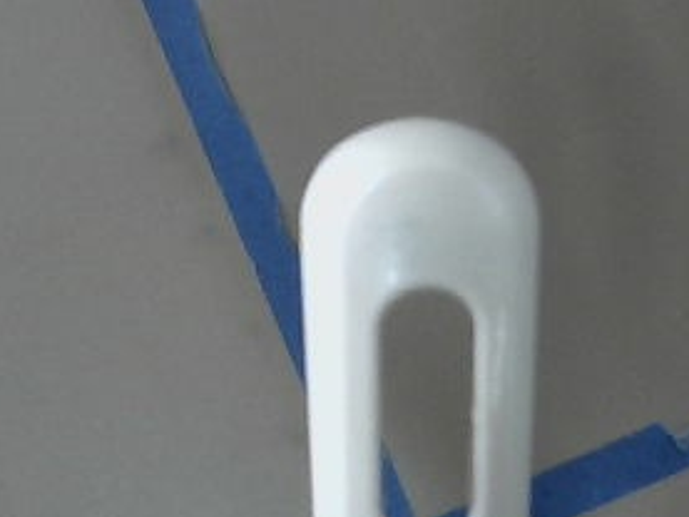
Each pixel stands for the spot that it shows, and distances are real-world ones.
Prompt: The spot at pixel column 508, row 284 and the spot at pixel column 448, row 207: distance?
Response: 12 mm

Prompt: The spot at pixel column 237, row 284 and the spot at pixel column 590, row 244: distance?
Response: 68 mm

Prompt: The spot at pixel column 245, row 110 and the spot at pixel column 225, row 98: distance?
Response: 5 mm

Prompt: Depth reading at the spot at pixel column 160, row 75?
Response: 230 mm

Prompt: Estimate the distance from the camera to the spot at pixel column 508, row 284.
Response: 133 mm

Prompt: Farther one, the spot at pixel column 448, row 207 or the spot at pixel column 245, row 110?
Response: The spot at pixel column 245, row 110

